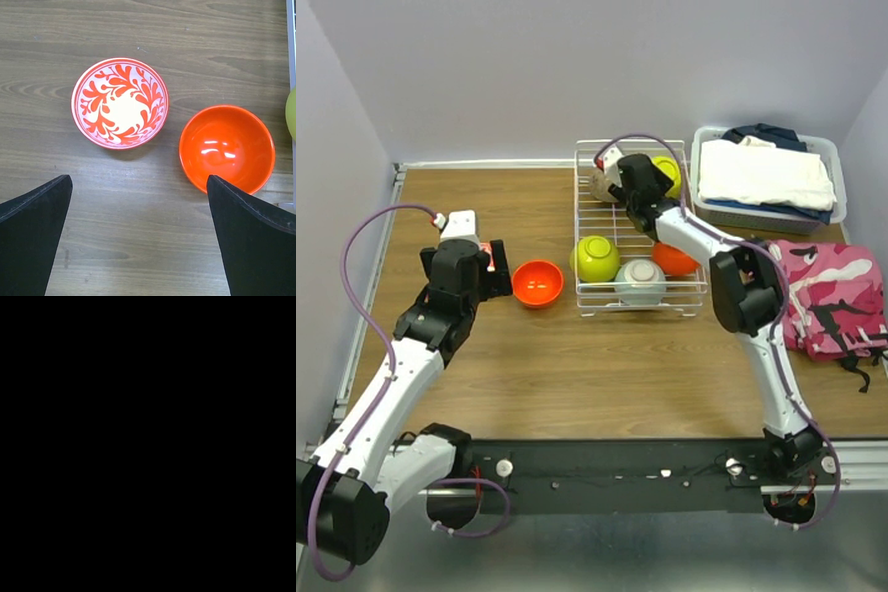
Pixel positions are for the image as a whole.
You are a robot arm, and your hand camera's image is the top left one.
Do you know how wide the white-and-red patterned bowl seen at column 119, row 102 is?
Around 11.4 cm across.
